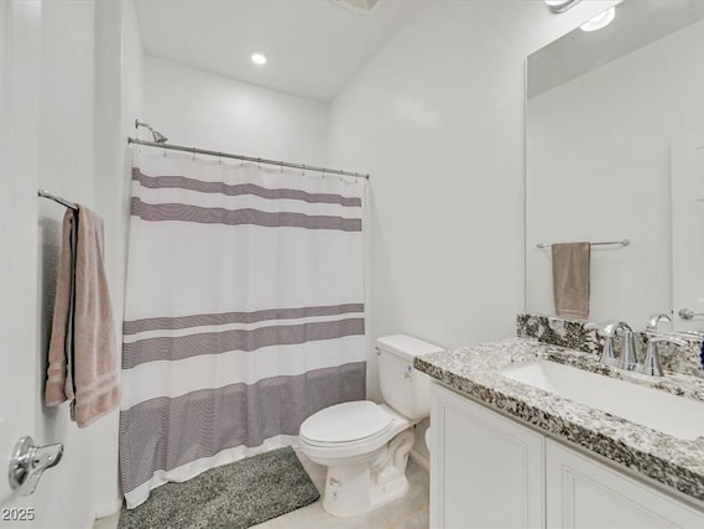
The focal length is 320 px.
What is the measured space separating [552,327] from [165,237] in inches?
75.2

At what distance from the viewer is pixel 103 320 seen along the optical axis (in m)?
1.03

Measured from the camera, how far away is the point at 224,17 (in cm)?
196

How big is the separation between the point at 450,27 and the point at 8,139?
1.86 m

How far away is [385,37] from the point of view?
2.10m

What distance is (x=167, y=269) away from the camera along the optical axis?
1.77 metres

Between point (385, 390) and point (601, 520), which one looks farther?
point (385, 390)

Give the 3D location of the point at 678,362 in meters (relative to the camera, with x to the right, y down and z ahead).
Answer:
(0.93, 0.28, 0.88)

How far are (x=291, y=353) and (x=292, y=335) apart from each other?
12cm

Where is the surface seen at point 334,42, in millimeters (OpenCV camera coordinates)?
(-114, -1505, 2161)

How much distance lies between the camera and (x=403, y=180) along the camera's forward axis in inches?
78.9

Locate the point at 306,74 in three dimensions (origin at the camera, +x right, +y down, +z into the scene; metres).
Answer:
(-0.36, -1.51, 2.54)

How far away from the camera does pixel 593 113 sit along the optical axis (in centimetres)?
111

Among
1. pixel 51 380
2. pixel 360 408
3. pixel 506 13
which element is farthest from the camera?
pixel 360 408

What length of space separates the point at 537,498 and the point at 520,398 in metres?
0.22

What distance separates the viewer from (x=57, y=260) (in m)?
0.99

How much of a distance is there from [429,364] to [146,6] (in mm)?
2479

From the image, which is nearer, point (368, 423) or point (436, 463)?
point (436, 463)

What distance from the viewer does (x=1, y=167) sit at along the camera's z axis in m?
0.51

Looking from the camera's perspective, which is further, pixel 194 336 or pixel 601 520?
pixel 194 336

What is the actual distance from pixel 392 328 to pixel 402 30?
6.23 feet

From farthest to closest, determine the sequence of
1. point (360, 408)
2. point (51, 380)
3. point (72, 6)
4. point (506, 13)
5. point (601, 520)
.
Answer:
point (360, 408)
point (506, 13)
point (72, 6)
point (51, 380)
point (601, 520)

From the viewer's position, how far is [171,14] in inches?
76.3
